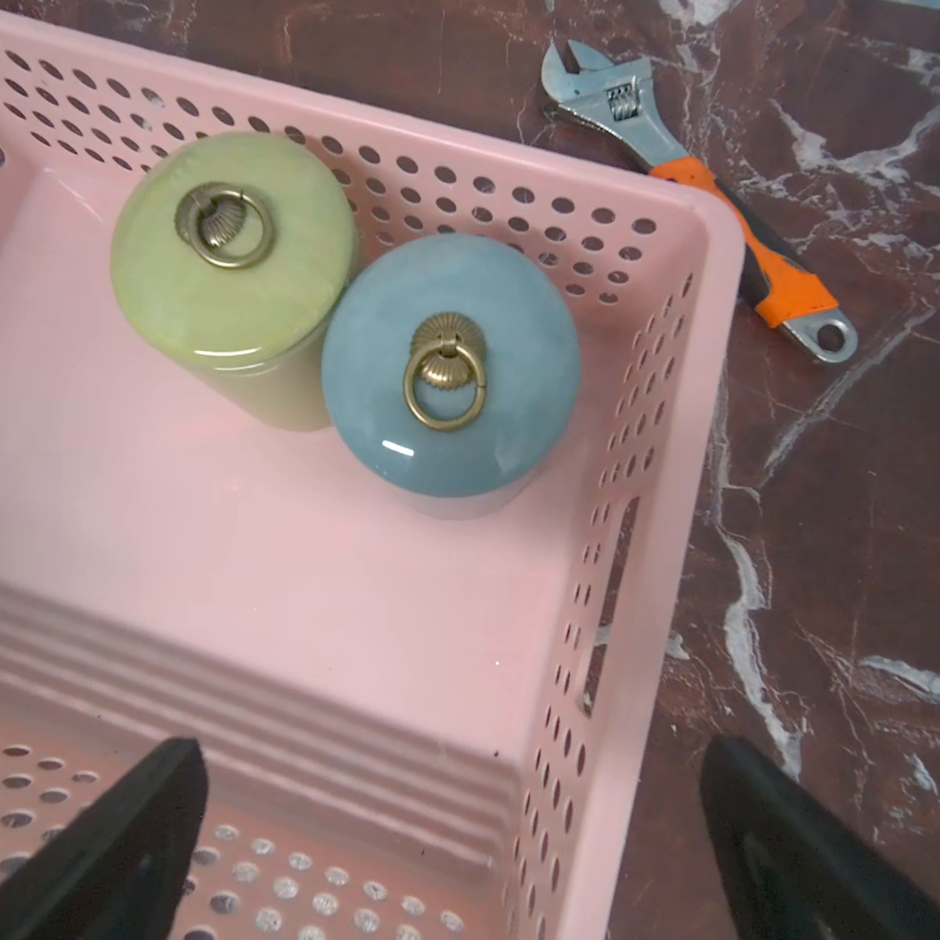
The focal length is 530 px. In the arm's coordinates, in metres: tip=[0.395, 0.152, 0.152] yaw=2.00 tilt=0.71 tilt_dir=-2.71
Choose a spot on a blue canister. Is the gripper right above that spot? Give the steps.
Blue canister: at (450, 357)
Where the gripper would land: (452, 674)
Gap right in the picture ~ -0.001 m
Gap up in the picture ~ 0.089 m
Picture right, in the arm's axes = (cos(yaw), sin(yaw)) = (cos(2.00), sin(2.00)) = (-0.416, 0.909)
Picture up, in the arm's axes = (-sin(yaw), cos(yaw)) = (-0.909, -0.416)
Move = gap right * picture right + gap up * picture up = -0.001 * (-0.416, 0.909) + 0.089 * (-0.909, -0.416) = (-0.080, -0.038) m
New position = tip + move = (0.395, 0.152) + (-0.080, -0.038) = (0.315, 0.114) m
Distance to move = sqrt((-0.080)**2 + (-0.038)**2) = 0.089 m
Lined up (within 0.02 m)? 0.089 >= 0.02, so no
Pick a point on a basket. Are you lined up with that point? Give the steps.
Basket: at (37, 569)
Where the gripper would land: (452, 674)
Gap right in the picture ~ -0.188 m
Gap up in the picture ~ 0.040 m
Picture right, in the arm's axes = (cos(yaw), sin(yaw)) = (cos(2.00), sin(2.00)) = (-0.416, 0.909)
Picture up, in the arm's axes = (-sin(yaw), cos(yaw)) = (-0.909, -0.416)
Move = gap right * picture right + gap up * picture up = -0.188 * (-0.416, 0.909) + 0.040 * (-0.909, -0.416) = (0.042, -0.188) m
New position = tip + move = (0.395, 0.152) + (0.042, -0.188) = (0.437, -0.036) m
Distance to move = sqrt(0.042**2 + (-0.188)**2) = 0.193 m
Lined up (within 0.02 m)? 0.193 >= 0.02, so no
